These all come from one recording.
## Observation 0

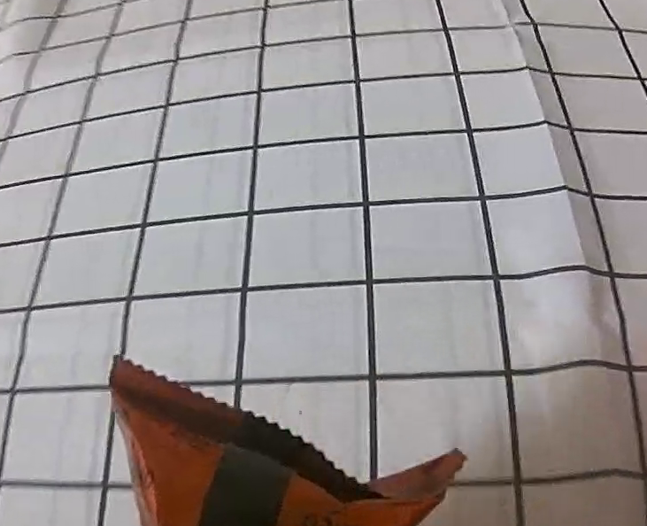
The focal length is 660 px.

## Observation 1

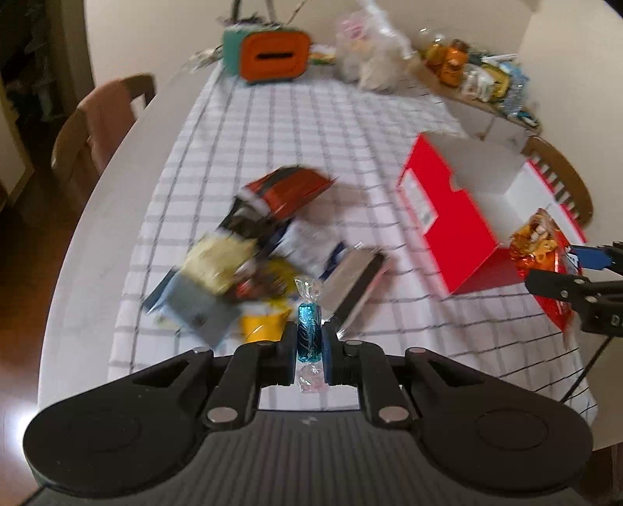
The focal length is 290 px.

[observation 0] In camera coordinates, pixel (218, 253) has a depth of 10 inches.
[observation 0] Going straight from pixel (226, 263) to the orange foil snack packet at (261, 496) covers 6 inches.
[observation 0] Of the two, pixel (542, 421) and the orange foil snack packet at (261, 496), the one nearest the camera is the orange foil snack packet at (261, 496).
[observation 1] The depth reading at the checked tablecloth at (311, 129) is 20 inches.
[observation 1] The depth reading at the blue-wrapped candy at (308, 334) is 5 inches.
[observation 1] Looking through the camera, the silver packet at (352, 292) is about 12 inches away.
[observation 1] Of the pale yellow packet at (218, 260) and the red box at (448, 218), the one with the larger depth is the red box.
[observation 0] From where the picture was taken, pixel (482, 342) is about 9 inches away.
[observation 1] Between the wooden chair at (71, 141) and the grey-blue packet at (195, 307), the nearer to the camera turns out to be the grey-blue packet.
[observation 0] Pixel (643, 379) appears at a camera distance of 8 inches.
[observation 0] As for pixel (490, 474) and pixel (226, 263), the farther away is pixel (226, 263).
